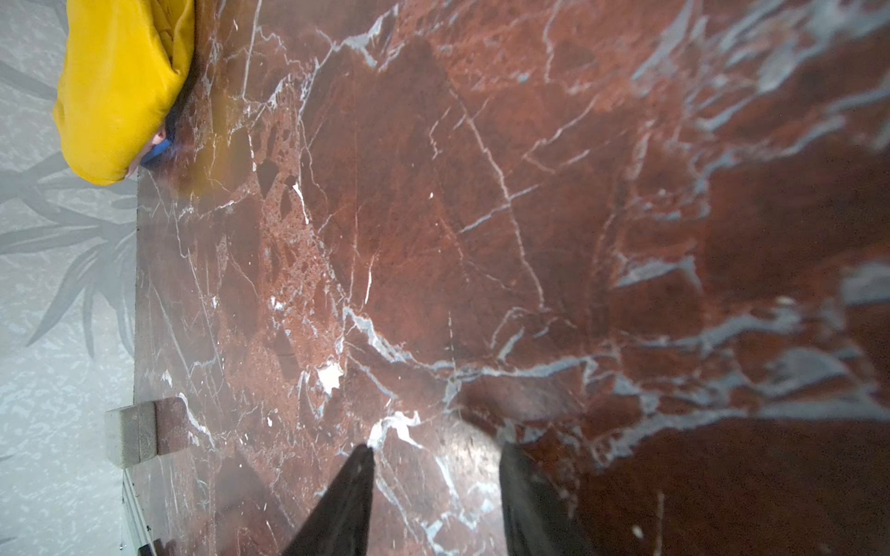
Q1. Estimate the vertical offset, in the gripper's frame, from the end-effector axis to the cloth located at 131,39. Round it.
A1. up 14 cm

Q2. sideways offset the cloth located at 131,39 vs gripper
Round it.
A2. left 26 cm

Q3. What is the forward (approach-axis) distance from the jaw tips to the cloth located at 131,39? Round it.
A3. 28 cm

